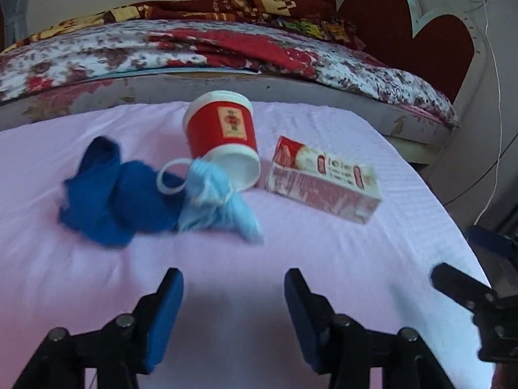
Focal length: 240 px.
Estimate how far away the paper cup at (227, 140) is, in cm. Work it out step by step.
True size ≈ 5.8 cm
Opposite edges: (189, 146), (255, 137)
Size in the image = sqrt((255 - 189)^2 + (146 - 137)^2) = 67 px
Distance from the camera = focal length * true size / size in the image = 240 * 5.8 / 67 = 20.8 cm
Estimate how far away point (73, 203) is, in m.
0.126
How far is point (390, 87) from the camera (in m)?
0.468
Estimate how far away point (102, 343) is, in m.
0.063
